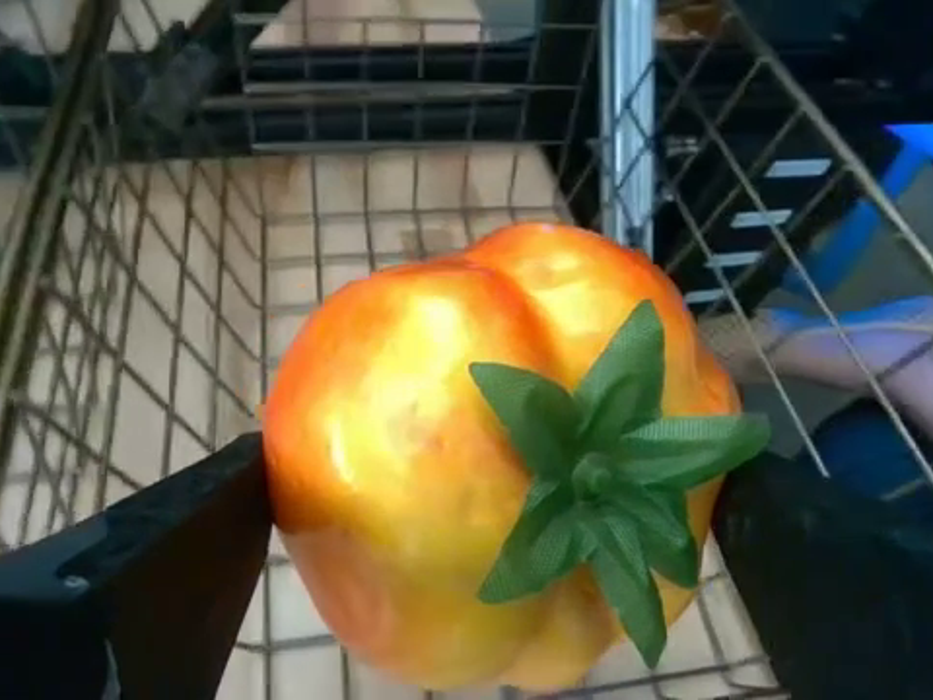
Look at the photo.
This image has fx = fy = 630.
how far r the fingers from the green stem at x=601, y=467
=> 3.0 cm.
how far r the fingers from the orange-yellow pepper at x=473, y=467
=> 2.8 cm.
